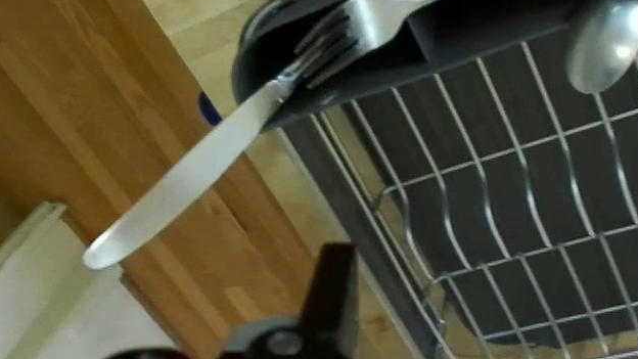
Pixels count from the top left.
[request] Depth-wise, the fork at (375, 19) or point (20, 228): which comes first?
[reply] Looking at the fork at (375, 19) and point (20, 228), what sits nearer the lens is the fork at (375, 19).
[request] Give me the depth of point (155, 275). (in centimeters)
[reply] The range from the camera to point (155, 275) is 206.2 cm.
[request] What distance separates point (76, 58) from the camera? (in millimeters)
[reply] Seen from the camera, point (76, 58) lies at a depth of 1794 mm.
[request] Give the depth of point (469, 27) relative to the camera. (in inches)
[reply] Point (469, 27) appears at a camera distance of 14.6 in.
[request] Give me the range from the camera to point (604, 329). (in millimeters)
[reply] Seen from the camera, point (604, 329) lies at a depth of 570 mm.
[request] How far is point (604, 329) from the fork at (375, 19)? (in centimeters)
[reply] A straight line from point (604, 329) to the fork at (375, 19) would be 34.9 cm long.
